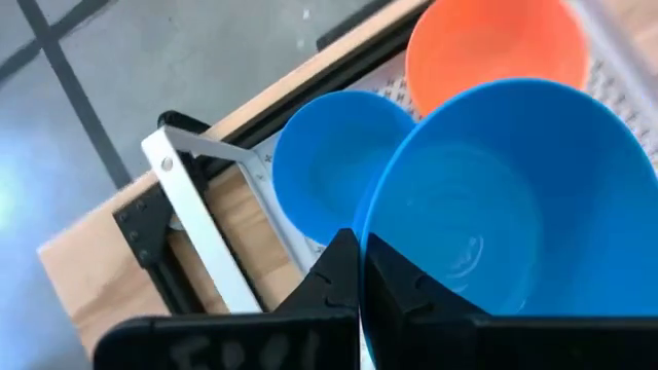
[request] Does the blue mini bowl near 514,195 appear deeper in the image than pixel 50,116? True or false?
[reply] False.
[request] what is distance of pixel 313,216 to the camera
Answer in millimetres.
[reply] 275 mm.
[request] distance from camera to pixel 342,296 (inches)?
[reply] 2.6 in.
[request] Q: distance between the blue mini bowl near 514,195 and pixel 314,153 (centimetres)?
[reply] 17.7 cm.
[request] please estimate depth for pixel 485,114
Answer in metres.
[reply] 0.123 m.
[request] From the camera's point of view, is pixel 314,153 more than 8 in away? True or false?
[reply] True.
